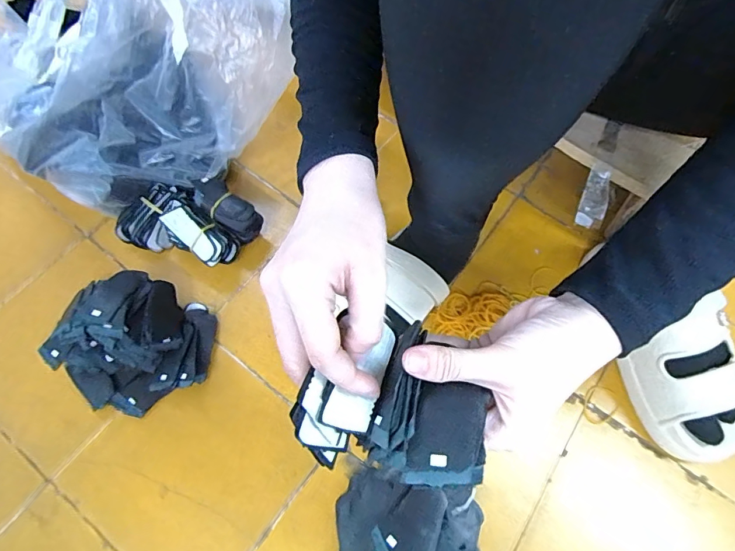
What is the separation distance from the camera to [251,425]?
0.464m

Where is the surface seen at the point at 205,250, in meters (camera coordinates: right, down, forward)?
(-0.187, -0.028, 0.498)

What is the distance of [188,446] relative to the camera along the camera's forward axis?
1.459 ft

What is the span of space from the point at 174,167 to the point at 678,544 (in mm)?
681

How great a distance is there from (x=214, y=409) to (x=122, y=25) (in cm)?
41.8

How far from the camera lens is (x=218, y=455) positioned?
1.459ft

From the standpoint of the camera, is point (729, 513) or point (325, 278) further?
point (729, 513)

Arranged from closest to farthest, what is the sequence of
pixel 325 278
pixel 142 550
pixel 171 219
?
1. pixel 325 278
2. pixel 142 550
3. pixel 171 219

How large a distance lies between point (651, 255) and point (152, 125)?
0.538 m

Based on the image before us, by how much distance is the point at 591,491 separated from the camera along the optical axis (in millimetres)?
442

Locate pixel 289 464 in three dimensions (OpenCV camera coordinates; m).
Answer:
(-0.081, 0.195, 0.448)

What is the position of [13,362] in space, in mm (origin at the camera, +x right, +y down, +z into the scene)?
(-387, 95, 475)

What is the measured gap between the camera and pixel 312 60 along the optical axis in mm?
322

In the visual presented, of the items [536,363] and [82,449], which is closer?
[536,363]

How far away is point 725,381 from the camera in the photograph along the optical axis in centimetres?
43.1

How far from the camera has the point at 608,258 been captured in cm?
26.6

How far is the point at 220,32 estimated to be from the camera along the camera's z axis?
0.464m

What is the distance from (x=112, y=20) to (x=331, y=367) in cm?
45.4

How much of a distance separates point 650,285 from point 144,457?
46.7 centimetres

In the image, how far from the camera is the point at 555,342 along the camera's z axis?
23.7 centimetres

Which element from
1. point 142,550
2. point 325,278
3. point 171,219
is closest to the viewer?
point 325,278

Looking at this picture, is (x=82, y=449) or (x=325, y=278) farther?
(x=82, y=449)

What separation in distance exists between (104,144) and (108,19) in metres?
0.134
